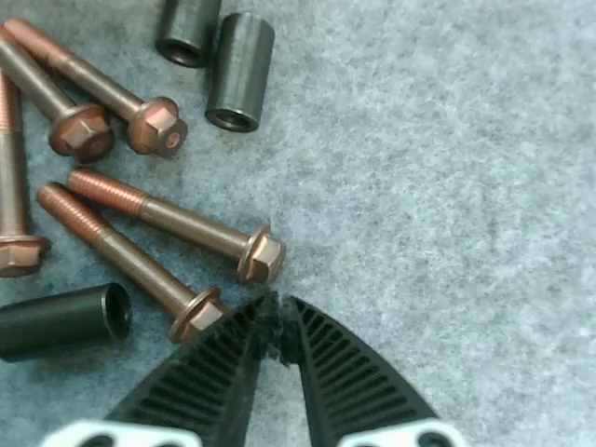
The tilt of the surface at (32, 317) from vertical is 78 deg.
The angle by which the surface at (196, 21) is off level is 18 deg.
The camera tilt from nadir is 8 deg.
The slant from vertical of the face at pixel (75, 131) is 80 deg.
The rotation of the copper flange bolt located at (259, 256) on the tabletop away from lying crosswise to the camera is 29 deg.
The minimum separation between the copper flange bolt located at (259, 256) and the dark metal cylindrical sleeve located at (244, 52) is 29 millimetres.
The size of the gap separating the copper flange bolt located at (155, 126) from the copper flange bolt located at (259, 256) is 10 millimetres.
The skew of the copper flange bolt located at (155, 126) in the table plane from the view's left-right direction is 42 deg.
